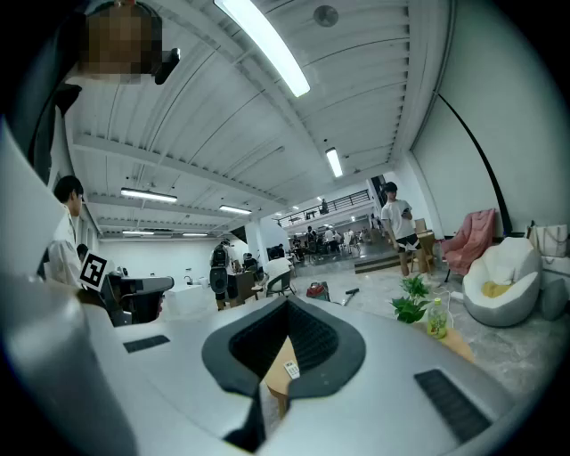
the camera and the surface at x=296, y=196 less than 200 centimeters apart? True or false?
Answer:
False.
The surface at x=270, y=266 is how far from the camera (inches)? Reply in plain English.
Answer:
In this image, the depth of the surface at x=270, y=266 is roughly 90.9 inches.
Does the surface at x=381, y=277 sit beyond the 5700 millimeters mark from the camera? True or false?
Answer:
False.
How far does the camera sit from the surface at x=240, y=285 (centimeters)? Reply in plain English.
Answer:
Relative to the camera, the surface at x=240, y=285 sits at a depth of 253.2 centimeters.
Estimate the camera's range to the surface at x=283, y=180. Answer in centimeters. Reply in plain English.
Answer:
The surface at x=283, y=180 lies at roughly 340.0 centimeters from the camera.
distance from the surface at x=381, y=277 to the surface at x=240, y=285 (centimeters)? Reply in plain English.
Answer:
The 3D distance between the surface at x=381, y=277 and the surface at x=240, y=285 comes to 294.5 centimeters.
